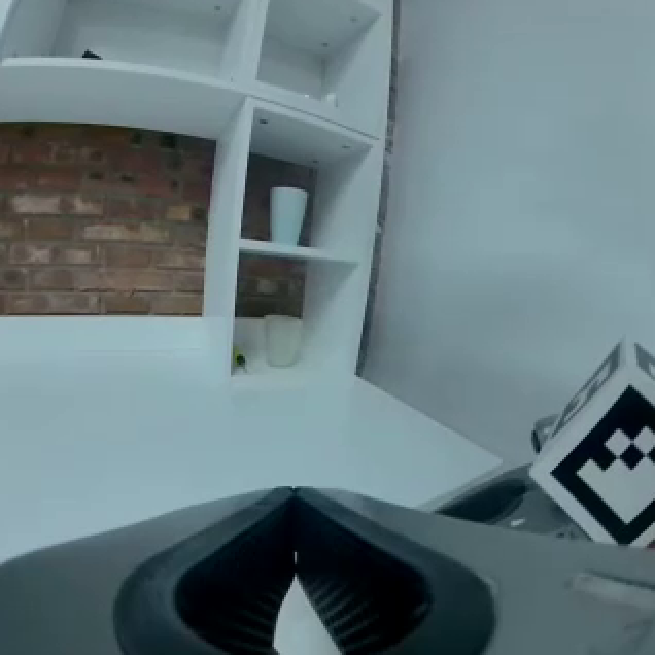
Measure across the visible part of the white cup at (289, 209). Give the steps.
Real size: about 11.6 cm
Edges: (289, 188), (289, 244)
Size in pixels = 244 - 188 = 56 px
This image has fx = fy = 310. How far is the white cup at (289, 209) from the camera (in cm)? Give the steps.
Depth = focal length * real size / size in pixels = 310 * 11.6 / 56 = 64.2 cm
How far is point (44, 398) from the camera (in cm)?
40.2
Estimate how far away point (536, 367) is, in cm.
64.9
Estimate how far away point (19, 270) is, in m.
0.580
